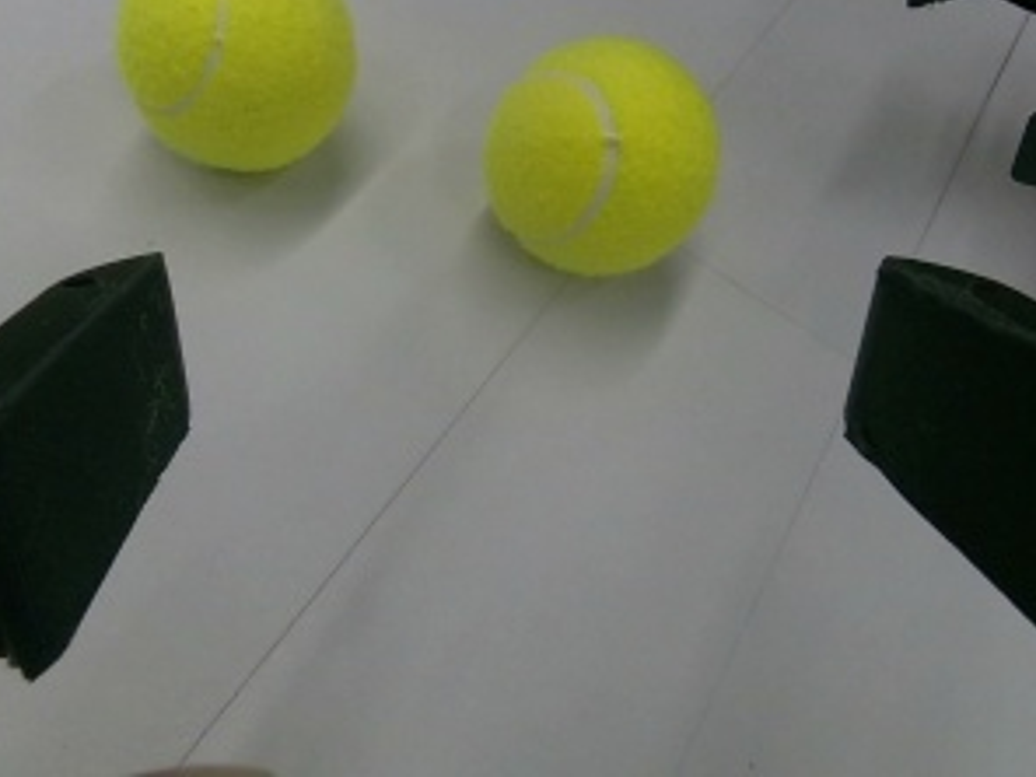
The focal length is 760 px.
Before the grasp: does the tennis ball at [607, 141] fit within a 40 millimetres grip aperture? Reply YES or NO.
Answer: NO
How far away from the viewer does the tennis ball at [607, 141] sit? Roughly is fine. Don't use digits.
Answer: one hundred ninety millimetres
